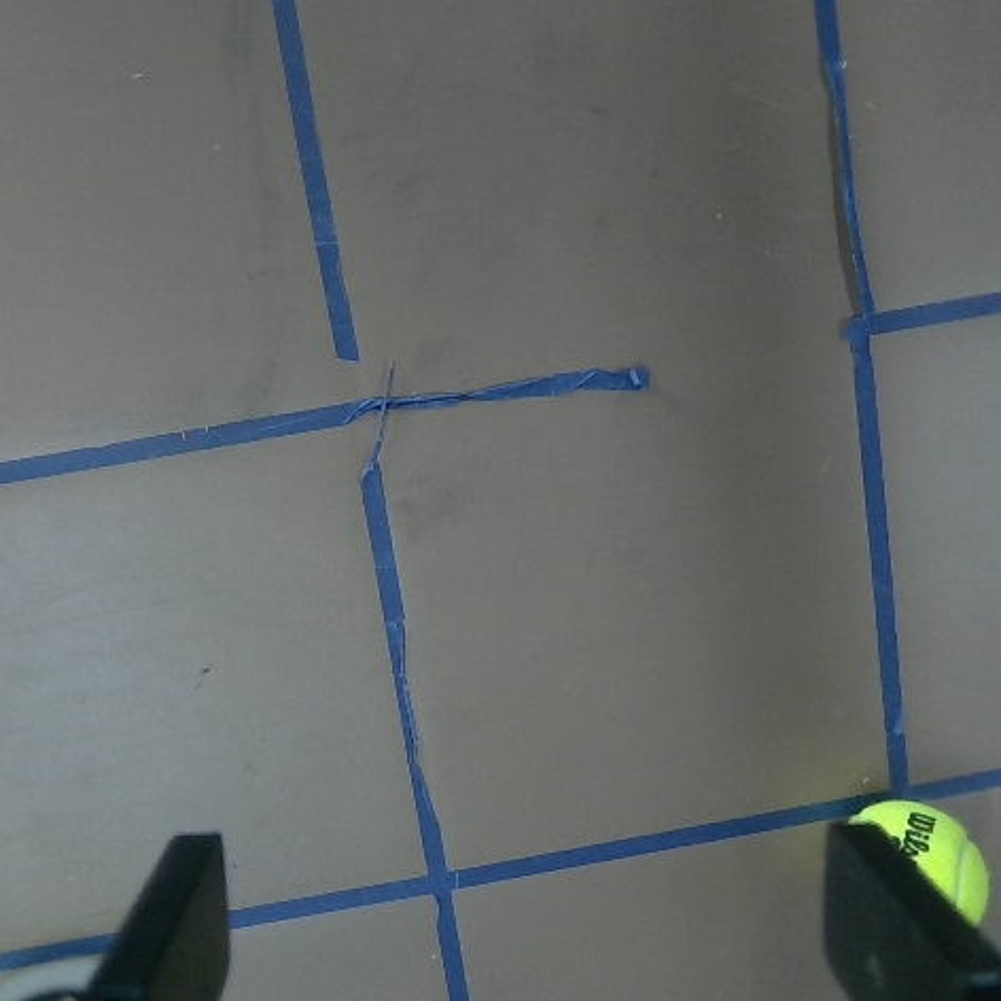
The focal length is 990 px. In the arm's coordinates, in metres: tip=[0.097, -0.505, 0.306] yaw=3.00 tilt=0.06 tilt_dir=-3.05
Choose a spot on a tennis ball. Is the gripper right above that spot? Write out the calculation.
Tennis ball: pixel (923, 832)
Spot straight below the gripper: (438, 560)
Gap right in the picture ≈ 0.218 m
Gap up in the picture ≈ -0.126 m
Picture right, in the arm's axes = (cos(yaw), sin(yaw)) = (cos(3.00), sin(3.00)) = (-0.990, 0.141)
Picture up, in the arm's axes = (-sin(yaw), cos(yaw)) = (-0.141, -0.990)
Move = gap right × picture right + gap up × picture up = 0.218 × (-0.990, 0.141) + (-0.126) × (-0.141, -0.990) = (-0.198, 0.155) m
Target = tip + move = (0.097, -0.505) + (-0.198, 0.155) = (-0.101, -0.350) m
Distance to move = √((-0.198)² + 0.155²) = 0.251 m
Lined up (within 0.02 m)? 0.251 ≥ 0.02, so no
